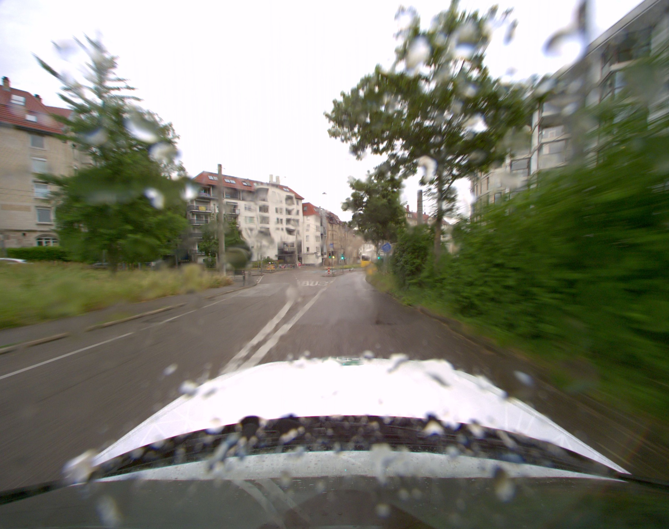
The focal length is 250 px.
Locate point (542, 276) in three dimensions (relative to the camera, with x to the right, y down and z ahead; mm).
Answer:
(2820, 182, 3481)

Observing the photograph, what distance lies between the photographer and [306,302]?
10.4 m

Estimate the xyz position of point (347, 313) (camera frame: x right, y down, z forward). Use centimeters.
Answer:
(24, 155, 779)

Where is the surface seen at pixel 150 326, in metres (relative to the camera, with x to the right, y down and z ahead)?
(-5.22, 1.72, 6.92)

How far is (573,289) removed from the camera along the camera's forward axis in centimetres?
324

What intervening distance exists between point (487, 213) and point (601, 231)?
1.62 m

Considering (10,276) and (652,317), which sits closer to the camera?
(652,317)

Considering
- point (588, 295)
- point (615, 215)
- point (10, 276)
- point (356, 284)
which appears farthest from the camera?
point (356, 284)

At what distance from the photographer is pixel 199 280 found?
15470 millimetres

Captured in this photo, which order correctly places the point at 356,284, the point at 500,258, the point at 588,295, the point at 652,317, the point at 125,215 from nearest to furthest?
1. the point at 652,317
2. the point at 588,295
3. the point at 500,258
4. the point at 125,215
5. the point at 356,284

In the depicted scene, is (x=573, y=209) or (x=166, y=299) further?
(x=166, y=299)

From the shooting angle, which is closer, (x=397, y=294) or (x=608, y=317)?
(x=608, y=317)

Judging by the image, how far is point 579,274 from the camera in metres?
3.11

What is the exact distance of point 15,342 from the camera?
5.11 m

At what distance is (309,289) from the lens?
1526 centimetres

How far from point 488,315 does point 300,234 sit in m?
67.9

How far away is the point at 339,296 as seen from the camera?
39.7 ft

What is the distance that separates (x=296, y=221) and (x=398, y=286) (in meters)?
59.8

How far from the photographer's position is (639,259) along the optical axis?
2.48 meters

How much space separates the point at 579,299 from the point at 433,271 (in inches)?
245

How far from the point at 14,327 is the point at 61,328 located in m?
1.18

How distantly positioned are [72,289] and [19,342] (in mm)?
4100

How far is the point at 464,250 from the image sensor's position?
230 inches
